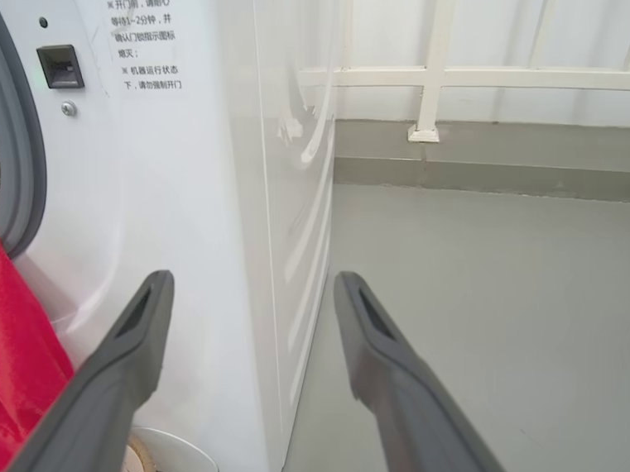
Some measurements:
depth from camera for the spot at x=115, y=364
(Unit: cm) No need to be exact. 7 cm.
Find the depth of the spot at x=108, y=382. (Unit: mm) 66 mm.
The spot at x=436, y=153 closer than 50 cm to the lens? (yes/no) No.
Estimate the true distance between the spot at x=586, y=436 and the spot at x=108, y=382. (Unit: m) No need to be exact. 0.64 m.
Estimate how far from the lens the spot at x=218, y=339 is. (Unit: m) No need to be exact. 0.28 m.
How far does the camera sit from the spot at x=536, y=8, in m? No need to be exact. 1.04 m.
